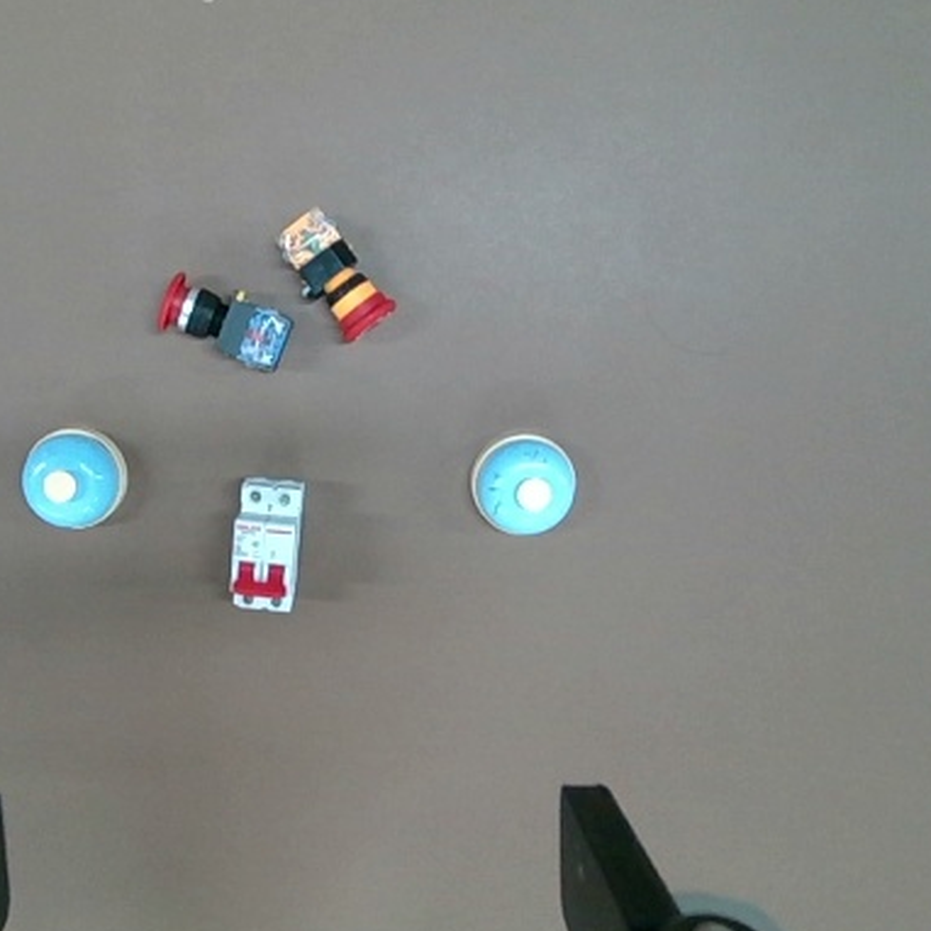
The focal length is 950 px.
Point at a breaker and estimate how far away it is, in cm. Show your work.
Pixel: (269, 549)
Endpoints: (260, 609), (271, 478)
Apparent span = √((271 − 260)² + (609 − 478)²) = 131 px
Real span ≈ 7.8 cm
Depth = focal length × real span / apparent span = 950 × 7.8 / 131 = 56.6 cm
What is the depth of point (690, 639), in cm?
61.6
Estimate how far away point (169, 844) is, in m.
0.649
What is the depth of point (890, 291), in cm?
57.8
